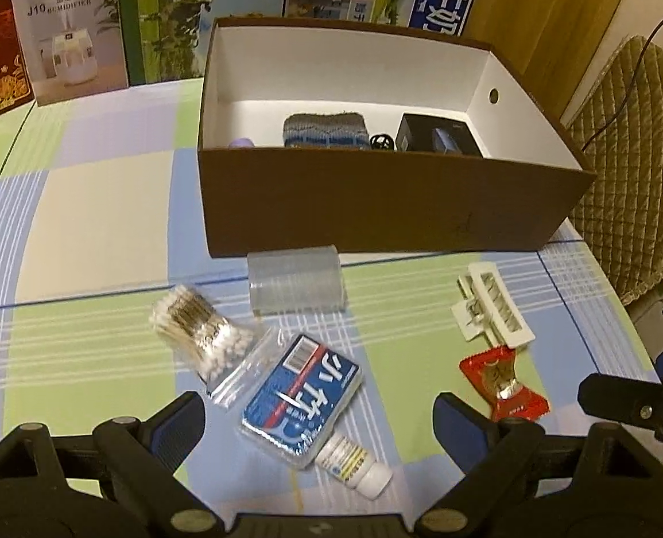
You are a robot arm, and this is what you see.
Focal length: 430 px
**Question:** In this picture, how far from the camera is the humidifier box located at (69,34), in centimeters? A rough figure will do.
**Answer:** around 39 centimeters

**Question:** Between the small white bottle located at (353,460) and the black case located at (437,137), which is at greater depth?
**Answer:** the black case

**Question:** Compared with the white hair clip located at (492,304), is the spot at pixel (606,300) farther from the camera?
**Answer:** yes

**Question:** Which is closer to the camera if you compare the brown box located at (388,206) and the spot at pixel (255,179)?
**Answer:** the spot at pixel (255,179)

**Question:** which one is more distant the knitted pouch located at (324,128) or the checked tablecloth located at (72,229)
**Answer:** the knitted pouch

**Question:** The blue packet located at (302,400) — depth, in centimeters? A rough figure will do.
**Answer:** around 27 centimeters

